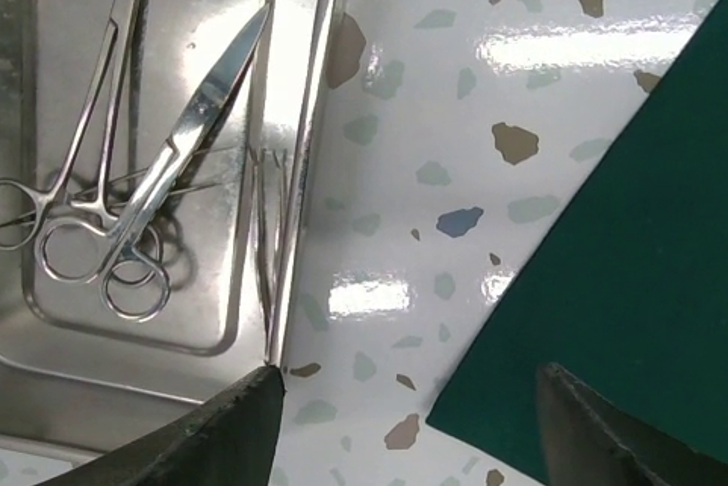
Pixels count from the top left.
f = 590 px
(1) Along the approach axis, how far is the scissors at x=118, y=239 ahead of the jaws, in mm? No need to be exact. Number only.
Solution: 97
(2) how far in front of the tool tip is the metal tray at x=50, y=371, along the approach
Answer in mm. No need to be exact. Number only.
Solution: 66
(3) Sideways adjustment for the scissors at x=118, y=239, in mm? No need to be exact. Number only. Count left as positive.
Solution: 129
(4) how much to nudge the hand left or right for the metal tray at x=50, y=371
Answer in mm. No need to be exact. Number only. Count left as positive.
Solution: 172
